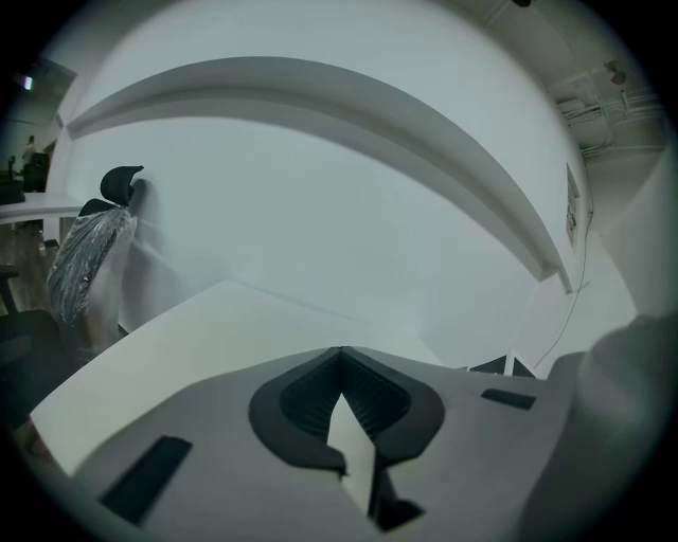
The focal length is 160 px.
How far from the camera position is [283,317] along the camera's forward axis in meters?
0.45

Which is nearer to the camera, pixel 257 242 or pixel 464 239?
pixel 257 242

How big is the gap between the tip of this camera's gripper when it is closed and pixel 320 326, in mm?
387

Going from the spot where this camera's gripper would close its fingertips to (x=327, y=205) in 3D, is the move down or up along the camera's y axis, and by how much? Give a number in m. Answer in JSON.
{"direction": "up", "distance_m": 0.258}

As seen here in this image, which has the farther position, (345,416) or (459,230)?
(459,230)

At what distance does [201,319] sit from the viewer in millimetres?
288

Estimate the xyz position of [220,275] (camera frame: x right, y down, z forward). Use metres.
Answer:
(-0.444, 0.023, 0.517)

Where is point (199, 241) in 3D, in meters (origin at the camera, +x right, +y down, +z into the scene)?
(-0.521, -0.103, 0.479)

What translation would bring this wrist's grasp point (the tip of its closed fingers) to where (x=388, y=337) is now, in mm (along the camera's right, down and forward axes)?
(170, 197, 443)

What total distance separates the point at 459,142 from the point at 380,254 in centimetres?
47.4

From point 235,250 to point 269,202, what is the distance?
0.671 feet

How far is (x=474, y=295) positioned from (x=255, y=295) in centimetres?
93.0

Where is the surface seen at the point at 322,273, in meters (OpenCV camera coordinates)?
(-0.060, 0.014, 0.545)

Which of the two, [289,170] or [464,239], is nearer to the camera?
[289,170]

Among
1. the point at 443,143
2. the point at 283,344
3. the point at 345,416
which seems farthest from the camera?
the point at 443,143

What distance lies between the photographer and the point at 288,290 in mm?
551

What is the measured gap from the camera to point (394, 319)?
2.018ft

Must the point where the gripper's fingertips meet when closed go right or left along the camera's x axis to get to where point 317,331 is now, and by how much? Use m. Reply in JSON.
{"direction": "left", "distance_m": 0.074}

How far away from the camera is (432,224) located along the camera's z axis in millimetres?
534

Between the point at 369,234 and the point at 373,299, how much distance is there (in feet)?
0.78

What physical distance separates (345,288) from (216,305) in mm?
405

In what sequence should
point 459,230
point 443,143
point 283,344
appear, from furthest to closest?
point 459,230 → point 443,143 → point 283,344

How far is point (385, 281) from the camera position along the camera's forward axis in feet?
1.87

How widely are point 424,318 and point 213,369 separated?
0.72 metres

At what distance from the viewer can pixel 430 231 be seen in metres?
0.54

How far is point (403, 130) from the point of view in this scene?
0.44 m

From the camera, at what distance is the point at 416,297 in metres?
0.60
